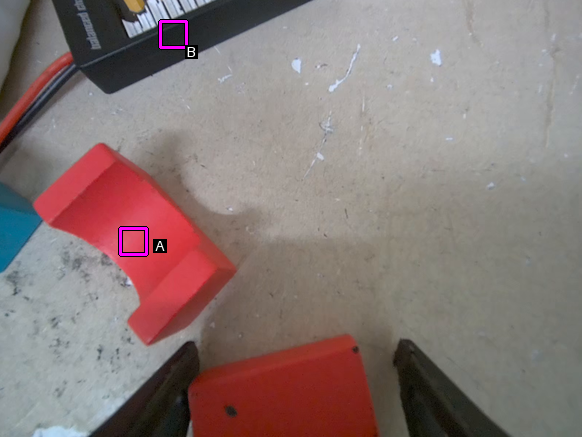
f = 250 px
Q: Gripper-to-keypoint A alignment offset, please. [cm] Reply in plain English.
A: The sideways and vertical offset from the gripper's axis to keypoint A is 6.1 centimetres to the left and 3.6 centimetres up.
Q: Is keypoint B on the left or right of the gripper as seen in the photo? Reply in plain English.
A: The lateral correction needed for keypoint B is to the left.
